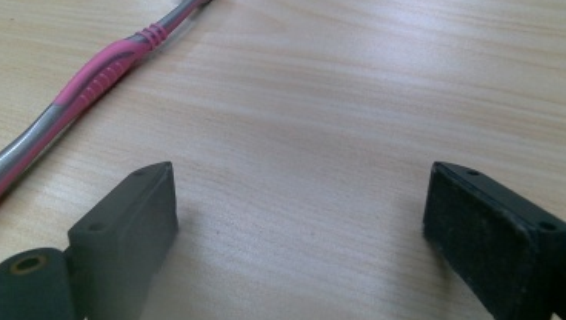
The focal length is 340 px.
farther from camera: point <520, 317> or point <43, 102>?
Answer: Point <43, 102>.
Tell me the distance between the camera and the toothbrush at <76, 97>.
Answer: 116 millimetres.
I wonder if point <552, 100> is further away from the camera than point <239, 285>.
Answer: Yes.
